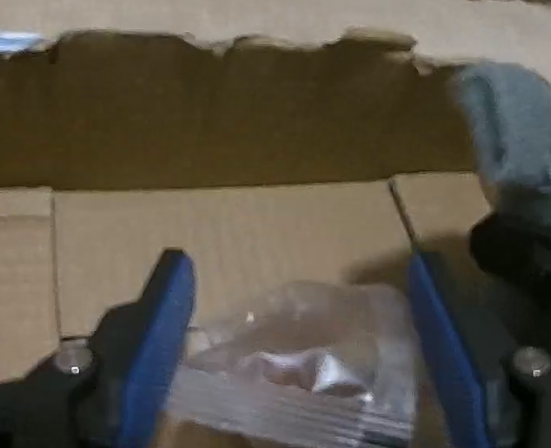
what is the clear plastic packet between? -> the two blue and black gripper fingers
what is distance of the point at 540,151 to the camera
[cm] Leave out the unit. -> 11.7
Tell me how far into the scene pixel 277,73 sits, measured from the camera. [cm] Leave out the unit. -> 15.1
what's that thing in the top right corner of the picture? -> it's something grey and soft-looking, like a piece of fabric.
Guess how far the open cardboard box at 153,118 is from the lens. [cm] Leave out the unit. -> 15.2
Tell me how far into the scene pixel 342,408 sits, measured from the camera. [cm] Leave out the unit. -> 9.4
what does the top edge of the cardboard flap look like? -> it's torn and ragged, with an uneven edge.
